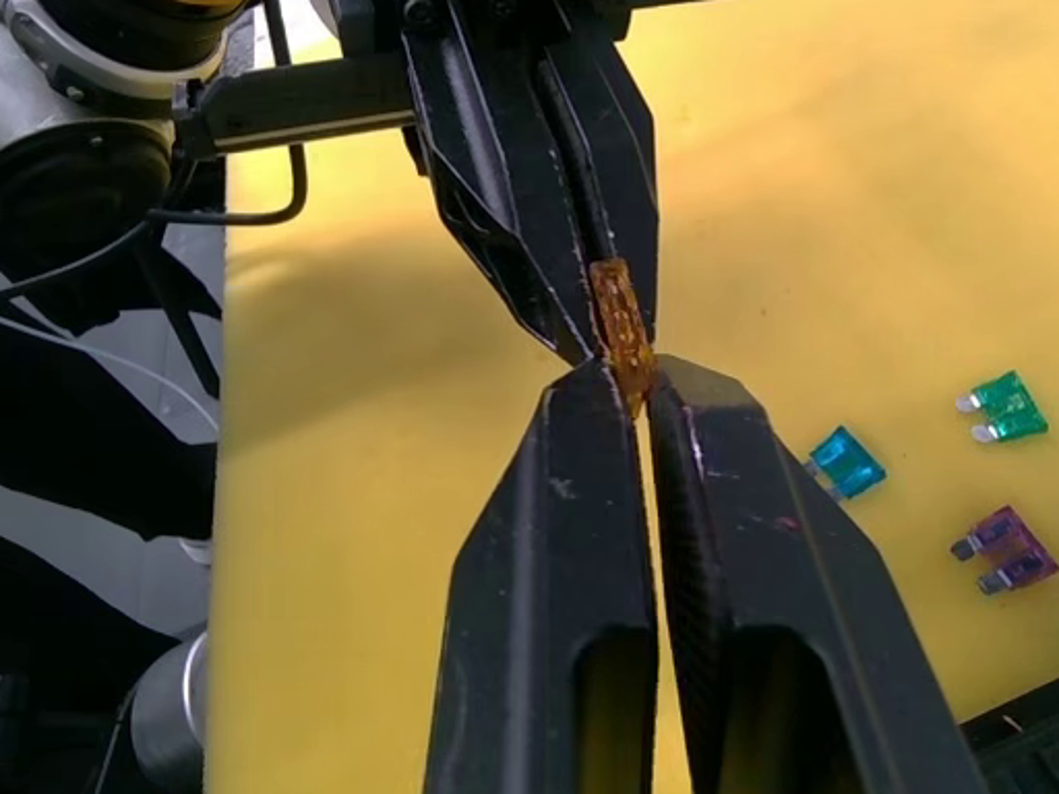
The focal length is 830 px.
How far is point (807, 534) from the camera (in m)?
0.07
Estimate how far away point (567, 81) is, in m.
0.13
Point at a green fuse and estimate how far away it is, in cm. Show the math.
Pixel: (1004, 408)
Edges: (986, 384), (1014, 439)
Size in pixels = √((1014 − 986)² + (439 − 384)²) = 62 px
True size ≈ 1.6 cm
Distance = focal length × true size / size in pixels = 830 × 1.6 / 62 = 21.4 cm
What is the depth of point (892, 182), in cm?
29.0
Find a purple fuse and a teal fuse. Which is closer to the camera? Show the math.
Purple fuse: pixel (1004, 546), depth ≈ 19.9 cm
Teal fuse: pixel (844, 464), depth ≈ 22.0 cm
Depths: 19.9 < 22.0
Closer: purple fuse
